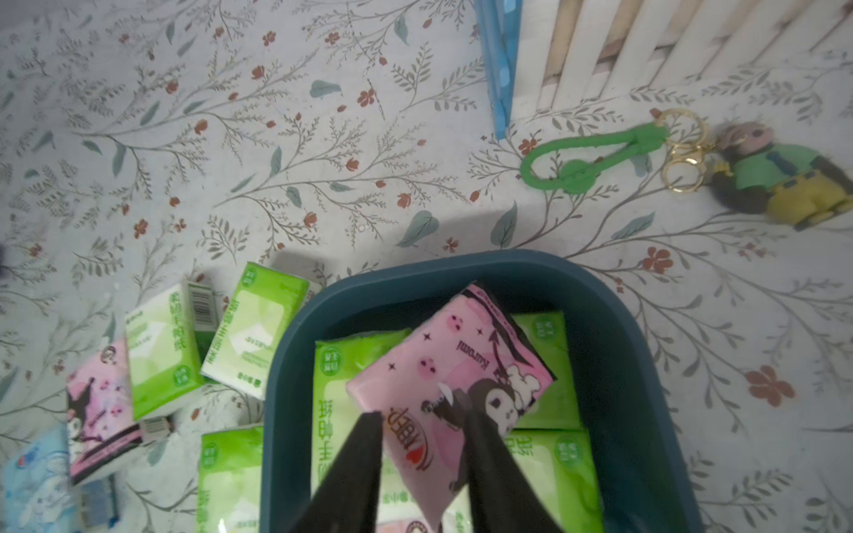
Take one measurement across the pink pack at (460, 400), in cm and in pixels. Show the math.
Actual span ≈ 6.9 cm
Opposite edges: (391, 457), (530, 344)
Span in the image = √((530 − 391)² + (457 − 344)²) = 179 px
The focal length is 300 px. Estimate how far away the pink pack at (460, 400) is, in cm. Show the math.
Depth = focal length × actual span / span in the image = 300 × 6.9 / 179 = 11.6 cm
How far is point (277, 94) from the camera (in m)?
0.281
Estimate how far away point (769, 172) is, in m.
0.163
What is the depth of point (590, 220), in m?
0.192
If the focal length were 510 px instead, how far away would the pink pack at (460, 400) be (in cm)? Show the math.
Depth = focal length × actual span / span in the image = 510 × 6.9 / 179 = 19.7 cm
